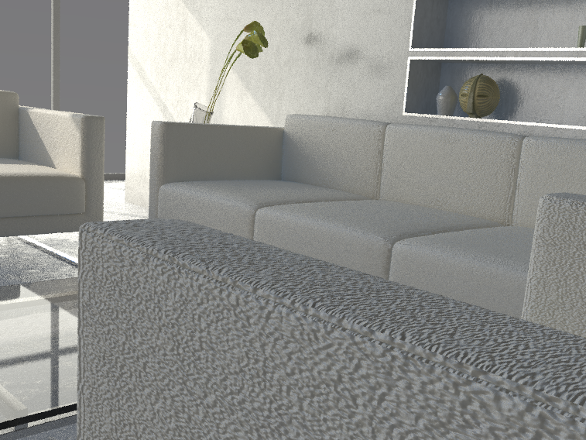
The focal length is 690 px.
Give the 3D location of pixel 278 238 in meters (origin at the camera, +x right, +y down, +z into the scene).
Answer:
(-0.04, 0.06, 2.12)

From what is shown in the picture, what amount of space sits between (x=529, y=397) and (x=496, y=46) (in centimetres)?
267

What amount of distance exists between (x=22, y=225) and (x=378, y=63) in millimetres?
1532

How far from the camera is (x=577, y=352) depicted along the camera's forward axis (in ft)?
0.92

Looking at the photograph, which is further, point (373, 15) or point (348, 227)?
point (373, 15)

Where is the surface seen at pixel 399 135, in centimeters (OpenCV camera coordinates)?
(39, -31, 251)

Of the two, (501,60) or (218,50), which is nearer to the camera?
(501,60)

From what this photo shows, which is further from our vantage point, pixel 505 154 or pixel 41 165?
pixel 41 165

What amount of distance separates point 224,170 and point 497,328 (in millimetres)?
2542

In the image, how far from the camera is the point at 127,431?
1.50ft

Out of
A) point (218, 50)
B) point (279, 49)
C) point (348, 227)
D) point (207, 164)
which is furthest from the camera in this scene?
point (218, 50)

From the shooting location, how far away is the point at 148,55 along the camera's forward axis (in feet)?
13.7

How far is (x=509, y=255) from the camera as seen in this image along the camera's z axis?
1.61 metres

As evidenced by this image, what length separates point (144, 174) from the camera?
429 cm

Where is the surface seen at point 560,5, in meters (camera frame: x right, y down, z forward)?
(0.98, -0.78, 2.50)

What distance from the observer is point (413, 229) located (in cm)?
192

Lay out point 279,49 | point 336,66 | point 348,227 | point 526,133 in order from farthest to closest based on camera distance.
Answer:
point 279,49
point 336,66
point 526,133
point 348,227

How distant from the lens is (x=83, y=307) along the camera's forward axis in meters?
0.49

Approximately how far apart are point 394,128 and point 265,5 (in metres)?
1.21

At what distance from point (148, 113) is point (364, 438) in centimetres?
409

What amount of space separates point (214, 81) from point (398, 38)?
4.09 ft

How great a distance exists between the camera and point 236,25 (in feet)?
11.6

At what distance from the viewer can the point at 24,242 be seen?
3104 mm
